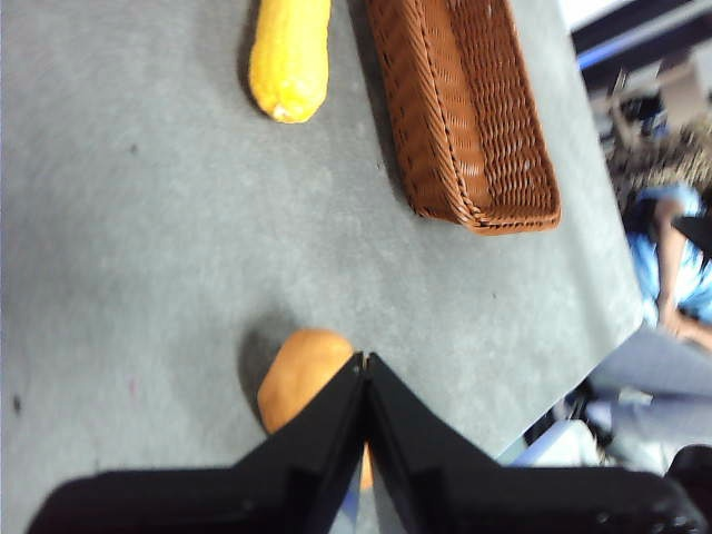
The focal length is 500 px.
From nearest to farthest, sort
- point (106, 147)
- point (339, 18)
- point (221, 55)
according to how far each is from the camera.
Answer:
1. point (106, 147)
2. point (221, 55)
3. point (339, 18)

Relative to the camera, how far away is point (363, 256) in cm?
35.4

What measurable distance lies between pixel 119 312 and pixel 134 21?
152 millimetres

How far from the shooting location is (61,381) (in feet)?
0.661

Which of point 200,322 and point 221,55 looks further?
point 221,55

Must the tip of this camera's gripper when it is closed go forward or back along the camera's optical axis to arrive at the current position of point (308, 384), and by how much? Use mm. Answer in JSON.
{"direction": "forward", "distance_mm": 108}

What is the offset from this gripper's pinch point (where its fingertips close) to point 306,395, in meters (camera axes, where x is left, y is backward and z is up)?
(0.027, -0.107, -0.034)

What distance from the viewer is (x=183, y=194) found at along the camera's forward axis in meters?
0.260

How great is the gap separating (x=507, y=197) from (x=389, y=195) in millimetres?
156

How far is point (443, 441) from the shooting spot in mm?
86

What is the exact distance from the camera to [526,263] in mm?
554

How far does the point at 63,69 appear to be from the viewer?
0.751 feet

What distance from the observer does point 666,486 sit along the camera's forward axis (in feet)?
0.181

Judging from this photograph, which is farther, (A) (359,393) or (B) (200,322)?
(B) (200,322)

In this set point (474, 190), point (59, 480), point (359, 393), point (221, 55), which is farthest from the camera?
point (474, 190)

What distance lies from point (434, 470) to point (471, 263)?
1.343 feet

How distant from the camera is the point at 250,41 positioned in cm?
32.0

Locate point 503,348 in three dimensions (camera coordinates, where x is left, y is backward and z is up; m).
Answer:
(-0.130, -0.474, -0.076)

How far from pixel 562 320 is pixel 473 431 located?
24.4 centimetres

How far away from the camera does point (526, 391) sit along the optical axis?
1.600ft

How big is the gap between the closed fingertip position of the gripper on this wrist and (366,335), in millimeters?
206

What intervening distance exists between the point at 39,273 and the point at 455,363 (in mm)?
300

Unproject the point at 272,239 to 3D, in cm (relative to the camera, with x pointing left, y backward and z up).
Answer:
(5.4, -29.6, 1.6)

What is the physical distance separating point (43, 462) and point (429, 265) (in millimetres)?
292

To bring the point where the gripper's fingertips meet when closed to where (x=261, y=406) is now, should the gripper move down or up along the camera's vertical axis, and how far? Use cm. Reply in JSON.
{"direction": "down", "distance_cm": 4.2}

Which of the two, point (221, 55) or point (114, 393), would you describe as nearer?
point (114, 393)

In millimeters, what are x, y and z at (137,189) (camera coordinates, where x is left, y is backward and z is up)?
(108, -242, 37)
